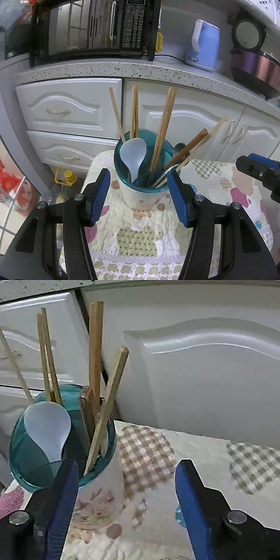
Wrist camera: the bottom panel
[request] i need the depth for the pale spoon at pixel x=47, y=430
Reply in plain English.
[reply] The camera is 28.5 cm from the pale spoon at pixel x=47, y=430.
[request] Looking at this photo, what's the depth of the surface at x=173, y=308? Reply in plain English.
[reply] Maybe 34.2 cm.
[request] What distance is the holder at pixel x=94, y=490 from the camera at? Reply in plain English.
[reply] I'd say 24.4 cm.
[request] Could you estimate how far the surface at x=166, y=346 is from the camera? Reply in plain English.
[reply] Roughly 39.8 cm.
